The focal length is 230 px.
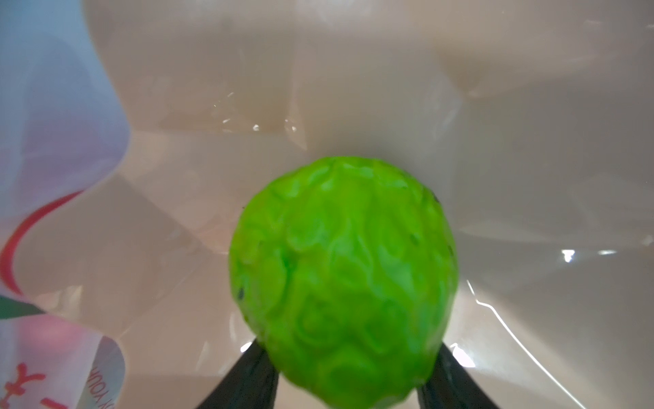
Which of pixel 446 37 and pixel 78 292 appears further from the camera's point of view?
pixel 78 292

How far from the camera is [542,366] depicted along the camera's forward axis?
0.09 m

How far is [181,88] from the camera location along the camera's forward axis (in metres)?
0.07

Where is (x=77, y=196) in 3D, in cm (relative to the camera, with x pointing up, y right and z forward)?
(0.1, -8.9, 7.6)

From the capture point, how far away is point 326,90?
0.227 feet

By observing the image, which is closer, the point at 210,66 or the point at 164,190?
the point at 210,66

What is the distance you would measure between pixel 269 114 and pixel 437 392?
0.302ft

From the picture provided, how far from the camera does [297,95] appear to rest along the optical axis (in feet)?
0.23

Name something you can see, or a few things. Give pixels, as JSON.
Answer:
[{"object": "bumpy green fruit", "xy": [343, 269]}]

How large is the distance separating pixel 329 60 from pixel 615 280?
11.0cm

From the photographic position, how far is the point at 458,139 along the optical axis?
0.07 metres

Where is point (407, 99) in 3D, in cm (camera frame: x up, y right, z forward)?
(2.7, 1.8, 6.7)

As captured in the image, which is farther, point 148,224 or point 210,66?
point 148,224

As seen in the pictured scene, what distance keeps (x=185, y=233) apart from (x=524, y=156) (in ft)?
0.42

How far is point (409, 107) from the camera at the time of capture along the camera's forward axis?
6.9cm

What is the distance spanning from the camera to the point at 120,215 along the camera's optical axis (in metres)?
0.08

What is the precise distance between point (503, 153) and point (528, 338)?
0.258ft

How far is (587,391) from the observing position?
0.09m
